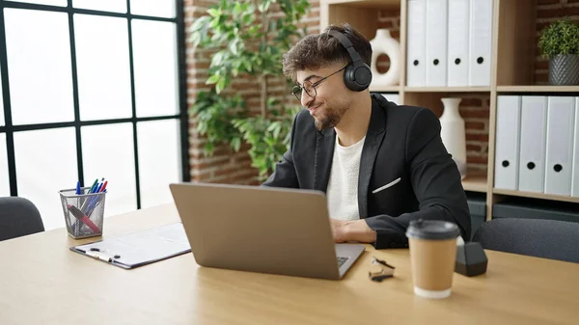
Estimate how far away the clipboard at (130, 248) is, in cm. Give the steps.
Opposite edges: (73, 250), (182, 224)
Real size across the line of sight ~ 27.8 cm
Apparent size = sqrt((182 - 73)**2 + (250 - 224)**2) = 112 px
Focal length ~ 590 px
Distance = focal length * real size / apparent size = 590 * 27.8 / 112 = 146.4 cm
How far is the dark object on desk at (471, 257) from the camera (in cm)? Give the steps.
Opposite edges: (471, 241), (471, 276)
Real size across the line of sight ~ 7.2 cm
Apparent size = 276 - 241 = 35 px
Distance = focal length * real size / apparent size = 590 * 7.2 / 35 = 121.4 cm
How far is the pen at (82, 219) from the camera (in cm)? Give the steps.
Opposite edges: (67, 205), (101, 232)
Real size across the line of sight ~ 11.6 cm
Apparent size = sqrt((101 - 67)**2 + (232 - 205)**2) = 43 px
Distance = focal length * real size / apparent size = 590 * 11.6 / 43 = 159.2 cm
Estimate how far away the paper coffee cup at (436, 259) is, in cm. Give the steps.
Opposite edges: (433, 220), (433, 298)
Real size across the line of sight ~ 14.2 cm
Apparent size = 298 - 220 = 78 px
Distance = focal length * real size / apparent size = 590 * 14.2 / 78 = 107.4 cm
